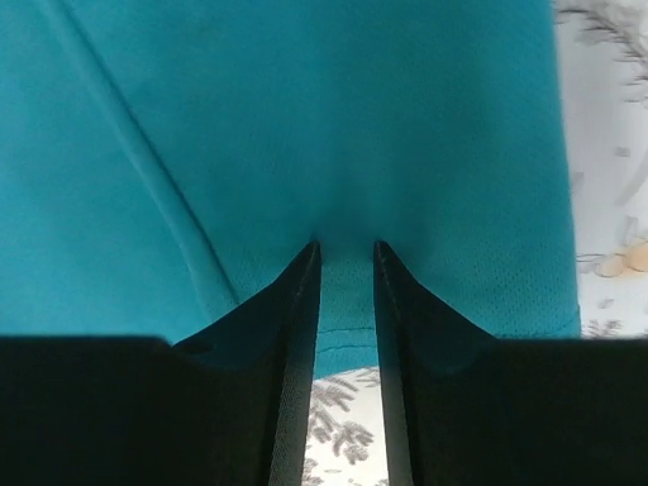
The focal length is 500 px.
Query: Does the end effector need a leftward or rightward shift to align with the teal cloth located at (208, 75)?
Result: Left, that's it.
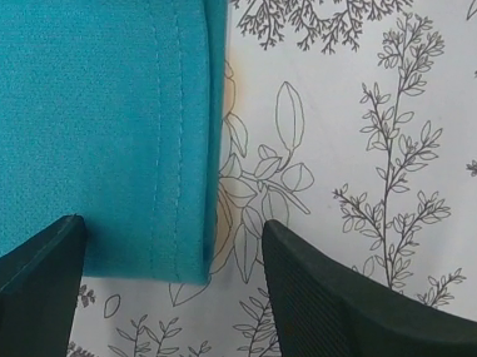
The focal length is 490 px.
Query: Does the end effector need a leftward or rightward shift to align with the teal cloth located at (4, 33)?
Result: Left, that's it.
